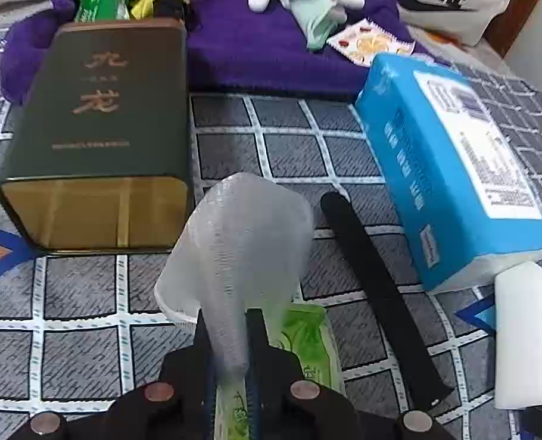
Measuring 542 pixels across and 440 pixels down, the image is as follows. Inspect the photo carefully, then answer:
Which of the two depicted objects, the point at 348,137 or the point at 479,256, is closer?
the point at 479,256

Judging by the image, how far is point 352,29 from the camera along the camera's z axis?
313mm

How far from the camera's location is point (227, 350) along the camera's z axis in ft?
0.351

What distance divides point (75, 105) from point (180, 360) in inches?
4.41

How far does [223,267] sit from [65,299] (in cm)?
8.3

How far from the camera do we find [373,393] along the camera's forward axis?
6.36 inches

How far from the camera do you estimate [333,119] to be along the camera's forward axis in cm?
26.1

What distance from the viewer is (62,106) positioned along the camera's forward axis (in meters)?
0.131

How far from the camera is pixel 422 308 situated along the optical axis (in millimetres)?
194

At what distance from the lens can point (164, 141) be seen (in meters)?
0.133

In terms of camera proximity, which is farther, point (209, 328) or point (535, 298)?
point (535, 298)

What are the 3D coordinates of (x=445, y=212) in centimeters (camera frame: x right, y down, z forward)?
(9.4, -0.4, 18.0)

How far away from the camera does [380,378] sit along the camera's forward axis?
166 mm

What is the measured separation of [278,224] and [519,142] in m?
0.350

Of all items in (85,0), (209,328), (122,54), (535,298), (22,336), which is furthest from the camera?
(85,0)

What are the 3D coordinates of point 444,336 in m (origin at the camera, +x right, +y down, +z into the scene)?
(0.102, 0.065, 0.187)

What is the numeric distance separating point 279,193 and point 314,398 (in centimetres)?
9.7

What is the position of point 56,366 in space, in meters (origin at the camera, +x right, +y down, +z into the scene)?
(-0.092, 0.064, 0.131)

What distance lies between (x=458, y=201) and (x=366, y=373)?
98 mm

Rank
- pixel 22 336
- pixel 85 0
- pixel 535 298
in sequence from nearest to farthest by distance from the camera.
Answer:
pixel 22 336 → pixel 535 298 → pixel 85 0

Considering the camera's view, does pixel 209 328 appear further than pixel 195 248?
No

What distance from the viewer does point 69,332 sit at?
141mm

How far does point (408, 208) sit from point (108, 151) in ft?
0.566
